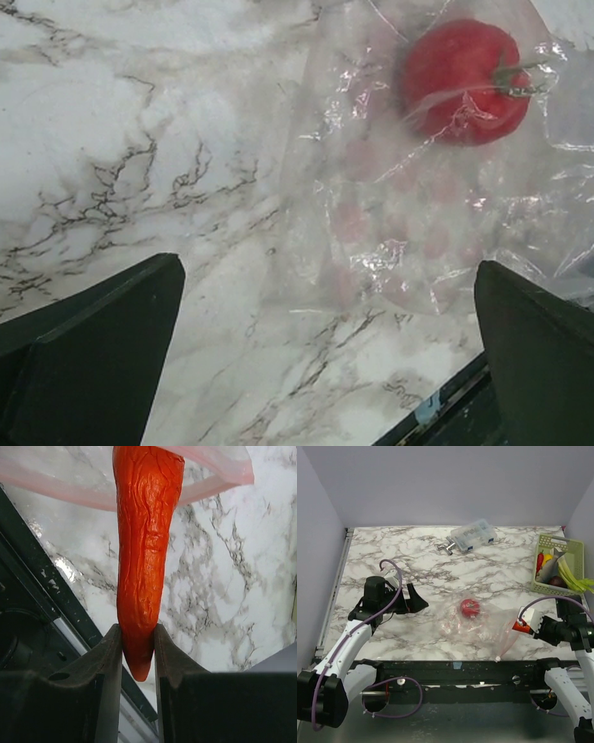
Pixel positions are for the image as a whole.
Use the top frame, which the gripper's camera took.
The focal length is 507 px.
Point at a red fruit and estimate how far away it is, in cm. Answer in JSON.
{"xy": [464, 82], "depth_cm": 29.1}
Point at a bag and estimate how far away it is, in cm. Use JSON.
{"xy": [444, 215], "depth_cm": 37.0}
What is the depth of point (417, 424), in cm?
36.0
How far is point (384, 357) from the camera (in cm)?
33.5
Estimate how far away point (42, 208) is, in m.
0.213
